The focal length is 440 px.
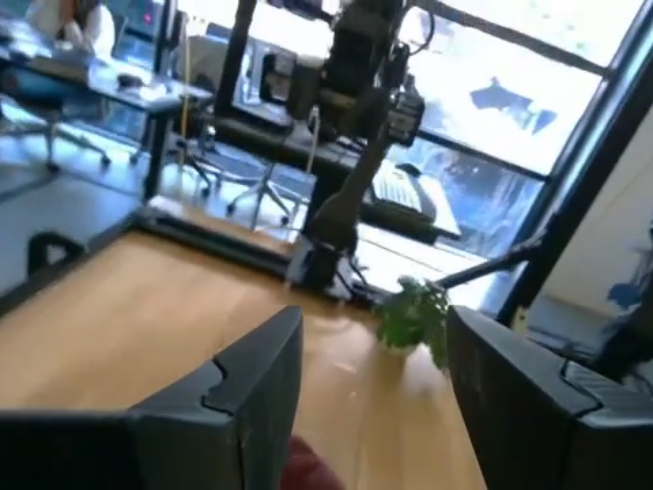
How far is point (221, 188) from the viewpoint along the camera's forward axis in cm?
319.3

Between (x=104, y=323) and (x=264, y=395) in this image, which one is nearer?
(x=264, y=395)

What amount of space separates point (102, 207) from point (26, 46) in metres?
0.88

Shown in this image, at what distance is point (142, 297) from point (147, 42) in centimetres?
323.6

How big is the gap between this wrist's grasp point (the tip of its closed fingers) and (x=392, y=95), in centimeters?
42.4

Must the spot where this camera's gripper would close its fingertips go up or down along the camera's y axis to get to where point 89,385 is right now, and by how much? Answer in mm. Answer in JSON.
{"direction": "down", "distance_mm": 138}

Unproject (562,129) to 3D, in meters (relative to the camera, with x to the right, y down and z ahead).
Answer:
(1.878, -0.914, 3.434)

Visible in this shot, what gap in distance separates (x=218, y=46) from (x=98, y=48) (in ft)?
2.50

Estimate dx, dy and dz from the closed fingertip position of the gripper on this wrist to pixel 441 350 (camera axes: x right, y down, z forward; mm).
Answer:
(163, 141, 556)

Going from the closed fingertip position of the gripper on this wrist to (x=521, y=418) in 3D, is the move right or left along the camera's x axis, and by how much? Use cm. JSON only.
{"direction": "right", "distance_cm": 1.9}

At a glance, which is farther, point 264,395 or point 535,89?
point 535,89

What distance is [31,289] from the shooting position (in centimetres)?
59.2

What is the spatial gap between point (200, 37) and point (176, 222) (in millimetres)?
2647

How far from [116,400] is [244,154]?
2.719 ft

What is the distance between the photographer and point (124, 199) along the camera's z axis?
8.948ft

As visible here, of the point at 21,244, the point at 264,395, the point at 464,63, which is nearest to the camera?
the point at 264,395

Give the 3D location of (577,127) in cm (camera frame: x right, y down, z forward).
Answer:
(198.1, -92.9, 340.2)

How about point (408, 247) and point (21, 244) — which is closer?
point (408, 247)

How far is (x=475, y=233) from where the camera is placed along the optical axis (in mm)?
3813

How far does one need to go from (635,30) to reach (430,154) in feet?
5.45

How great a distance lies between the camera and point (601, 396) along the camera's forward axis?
2.42 inches

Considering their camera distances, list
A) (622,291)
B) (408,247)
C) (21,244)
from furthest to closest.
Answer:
(622,291)
(21,244)
(408,247)

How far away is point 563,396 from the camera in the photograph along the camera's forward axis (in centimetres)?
6.2

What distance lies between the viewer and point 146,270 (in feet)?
2.39

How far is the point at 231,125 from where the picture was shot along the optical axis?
3.903 feet

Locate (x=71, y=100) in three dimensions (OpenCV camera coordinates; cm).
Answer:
(-156.1, -88.8, 272.8)

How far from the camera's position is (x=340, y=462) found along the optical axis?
50.9cm
